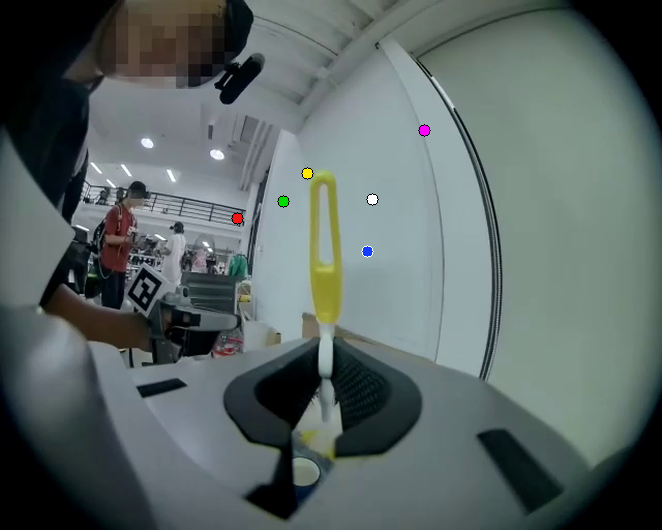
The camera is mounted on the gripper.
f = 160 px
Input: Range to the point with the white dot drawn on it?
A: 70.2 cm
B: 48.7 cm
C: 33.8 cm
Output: B
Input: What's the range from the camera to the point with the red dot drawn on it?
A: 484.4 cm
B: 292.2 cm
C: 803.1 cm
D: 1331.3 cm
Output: A
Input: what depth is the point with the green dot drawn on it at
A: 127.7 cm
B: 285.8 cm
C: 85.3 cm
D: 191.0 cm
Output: A
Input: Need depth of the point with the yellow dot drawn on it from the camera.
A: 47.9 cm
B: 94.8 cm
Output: B
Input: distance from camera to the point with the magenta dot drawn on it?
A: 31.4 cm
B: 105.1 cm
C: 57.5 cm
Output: A
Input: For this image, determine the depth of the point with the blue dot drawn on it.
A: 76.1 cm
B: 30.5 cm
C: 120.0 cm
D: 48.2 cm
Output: D
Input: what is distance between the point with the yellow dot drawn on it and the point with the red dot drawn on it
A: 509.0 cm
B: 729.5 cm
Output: A
